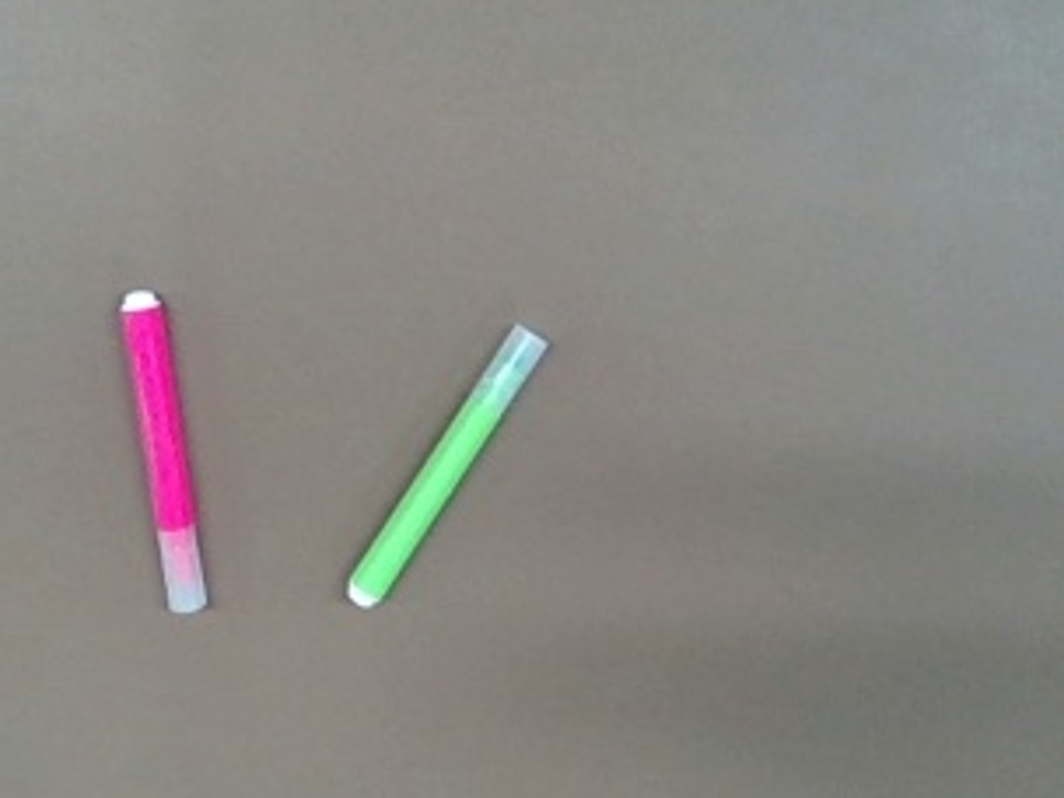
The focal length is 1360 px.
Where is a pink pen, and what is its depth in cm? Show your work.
Pixel: (138, 316)
Edge pixels: (141, 291), (186, 610)
Size in the image = sqrt((186 - 141)**2 + (610 - 291)**2) = 322 px
Real size ~ 13.4 cm
Depth = focal length * real size / size in the image = 1360 * 13.4 / 322 = 56.6 cm
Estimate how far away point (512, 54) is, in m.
0.530
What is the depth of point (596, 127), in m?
0.535
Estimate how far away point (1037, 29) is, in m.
0.528
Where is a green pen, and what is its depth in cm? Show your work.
Pixel: (474, 428)
Edge pixels: (356, 604), (532, 334)
Size in the image = sqrt((532 - 356)**2 + (604 - 334)**2) = 322 px
Real size ~ 13.2 cm
Depth = focal length * real size / size in the image = 1360 * 13.2 / 322 = 55.8 cm
